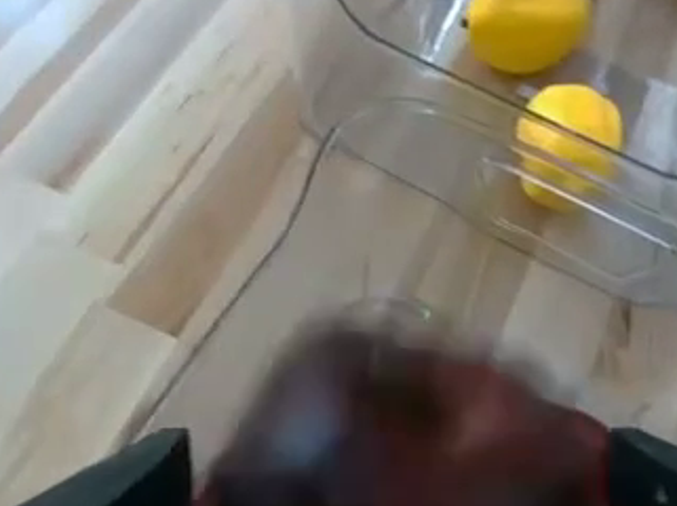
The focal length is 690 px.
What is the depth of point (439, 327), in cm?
32.1
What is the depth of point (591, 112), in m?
0.326
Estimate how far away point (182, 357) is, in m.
0.305
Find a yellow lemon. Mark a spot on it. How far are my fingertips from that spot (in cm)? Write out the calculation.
Where the fingertips would meet: pixel (407, 464), depth ≈ 11.0 cm
Yellow lemon: pixel (530, 9), depth ≈ 35.7 cm
Forward = object depth - fingertip depth = 35.7 - 11.0 = 24.7 cm
Right of the fingertips ≈ 8.8 cm
Down from the fingertips ≈ -19.5 cm
Straight-line distance = √(forward² + right² + down²) = √(24.7² + 8.8² + (-19.5)²) = 32.7 cm
